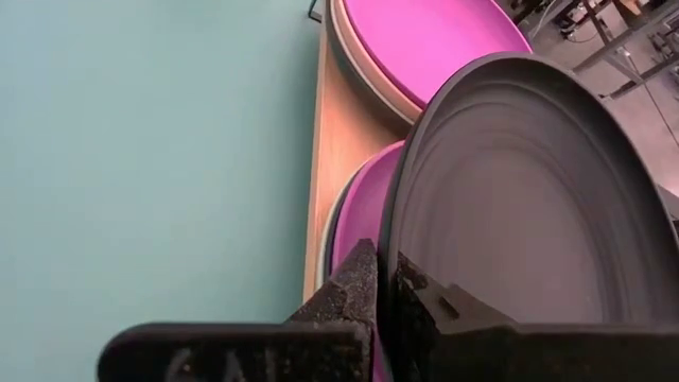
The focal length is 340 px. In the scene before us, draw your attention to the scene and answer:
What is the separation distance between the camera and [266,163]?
243 millimetres

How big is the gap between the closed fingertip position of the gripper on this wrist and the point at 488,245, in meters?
0.058

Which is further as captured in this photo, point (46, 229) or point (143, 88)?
point (143, 88)

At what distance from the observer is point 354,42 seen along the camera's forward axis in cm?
21.3

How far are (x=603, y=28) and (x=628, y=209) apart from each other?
369.8cm

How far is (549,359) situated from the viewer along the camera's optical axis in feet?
0.117

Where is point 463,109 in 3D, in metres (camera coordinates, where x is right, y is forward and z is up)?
(0.050, 0.141, 0.034)

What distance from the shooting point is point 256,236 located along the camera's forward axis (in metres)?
0.217

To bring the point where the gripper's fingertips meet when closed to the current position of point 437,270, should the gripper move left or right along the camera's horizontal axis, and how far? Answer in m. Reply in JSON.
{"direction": "right", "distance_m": 0.024}

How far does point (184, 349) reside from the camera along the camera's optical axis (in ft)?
0.118

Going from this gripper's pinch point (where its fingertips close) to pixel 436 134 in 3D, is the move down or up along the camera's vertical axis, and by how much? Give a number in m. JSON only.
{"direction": "up", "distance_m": 0.041}

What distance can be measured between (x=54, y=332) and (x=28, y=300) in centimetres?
1.9

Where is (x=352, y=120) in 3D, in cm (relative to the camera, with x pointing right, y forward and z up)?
(0.8, 24.2, 5.1)

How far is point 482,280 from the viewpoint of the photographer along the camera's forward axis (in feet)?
0.438

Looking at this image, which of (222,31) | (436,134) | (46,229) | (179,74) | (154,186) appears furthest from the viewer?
(222,31)

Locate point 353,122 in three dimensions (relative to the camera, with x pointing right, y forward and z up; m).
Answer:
(0.009, 0.241, 0.050)

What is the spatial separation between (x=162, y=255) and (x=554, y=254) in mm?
198

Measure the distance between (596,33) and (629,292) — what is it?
14.062 ft

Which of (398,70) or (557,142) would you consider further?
(398,70)

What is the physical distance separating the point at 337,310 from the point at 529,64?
0.474ft

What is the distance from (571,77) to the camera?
16.0 centimetres

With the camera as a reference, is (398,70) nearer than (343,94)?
Yes

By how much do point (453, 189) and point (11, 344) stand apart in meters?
0.197

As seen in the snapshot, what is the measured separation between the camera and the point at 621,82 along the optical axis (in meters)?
3.337

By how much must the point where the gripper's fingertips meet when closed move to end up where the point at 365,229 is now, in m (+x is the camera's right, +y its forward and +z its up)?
(0.001, 0.052, 0.001)

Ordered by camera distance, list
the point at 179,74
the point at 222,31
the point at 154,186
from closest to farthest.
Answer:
the point at 154,186
the point at 179,74
the point at 222,31

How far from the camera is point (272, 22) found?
306 millimetres
